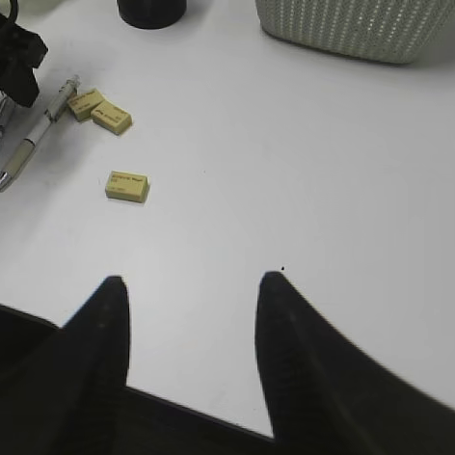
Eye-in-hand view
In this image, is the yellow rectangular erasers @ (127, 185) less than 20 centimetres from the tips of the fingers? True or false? false
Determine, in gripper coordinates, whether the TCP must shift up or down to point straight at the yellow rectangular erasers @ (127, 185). down
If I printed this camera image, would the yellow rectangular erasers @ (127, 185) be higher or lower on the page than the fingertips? higher
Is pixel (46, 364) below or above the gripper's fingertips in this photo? below
